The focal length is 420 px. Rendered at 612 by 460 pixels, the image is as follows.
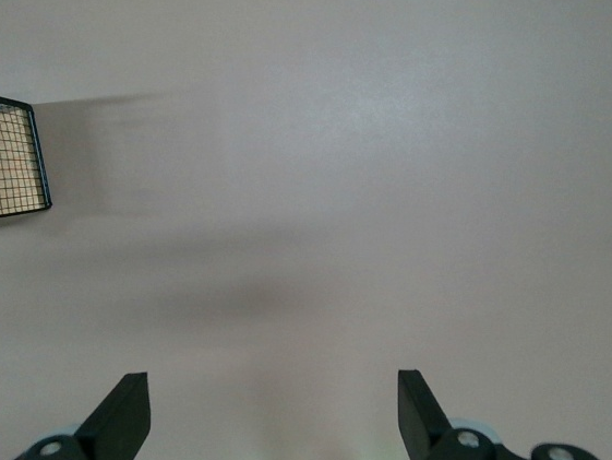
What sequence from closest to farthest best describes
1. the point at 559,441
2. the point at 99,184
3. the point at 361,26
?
the point at 361,26 < the point at 99,184 < the point at 559,441

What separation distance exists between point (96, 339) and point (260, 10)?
0.569 m

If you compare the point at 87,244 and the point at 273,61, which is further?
the point at 87,244

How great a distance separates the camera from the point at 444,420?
0.382ft

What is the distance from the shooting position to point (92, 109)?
0.620 metres

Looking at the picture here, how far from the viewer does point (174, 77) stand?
2.007 ft

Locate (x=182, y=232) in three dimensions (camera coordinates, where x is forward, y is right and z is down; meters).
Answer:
(0.649, -0.190, 0.003)

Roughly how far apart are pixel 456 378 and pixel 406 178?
0.332 m

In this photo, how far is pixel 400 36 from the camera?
1.963 feet

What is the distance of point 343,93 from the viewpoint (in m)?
0.613

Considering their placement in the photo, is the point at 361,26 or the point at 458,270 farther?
the point at 458,270

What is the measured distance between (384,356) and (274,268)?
0.227 metres

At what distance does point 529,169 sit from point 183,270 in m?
0.546

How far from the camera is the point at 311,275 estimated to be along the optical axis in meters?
0.658

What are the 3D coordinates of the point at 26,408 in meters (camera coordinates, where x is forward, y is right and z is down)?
(0.701, -0.469, 0.299)

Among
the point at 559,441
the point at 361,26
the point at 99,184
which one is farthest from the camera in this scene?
the point at 559,441

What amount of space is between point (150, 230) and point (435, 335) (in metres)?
0.477

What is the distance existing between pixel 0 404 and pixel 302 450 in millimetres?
513

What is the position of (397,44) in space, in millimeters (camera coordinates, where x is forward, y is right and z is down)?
(600, 131, -266)

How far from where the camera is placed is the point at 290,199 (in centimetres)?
63.9

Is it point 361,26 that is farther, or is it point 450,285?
point 450,285

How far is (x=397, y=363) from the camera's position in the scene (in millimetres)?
679

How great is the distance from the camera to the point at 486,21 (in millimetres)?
593
